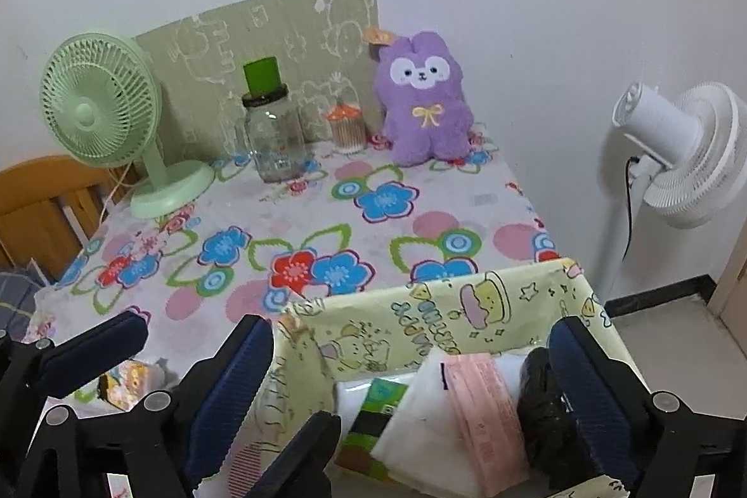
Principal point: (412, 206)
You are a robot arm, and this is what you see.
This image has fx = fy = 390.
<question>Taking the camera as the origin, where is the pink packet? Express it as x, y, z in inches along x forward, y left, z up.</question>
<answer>(8.1, -1.9, -4.9)</answer>
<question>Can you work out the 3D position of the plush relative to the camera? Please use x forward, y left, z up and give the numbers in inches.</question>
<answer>(22.0, -0.5, 8.0)</answer>
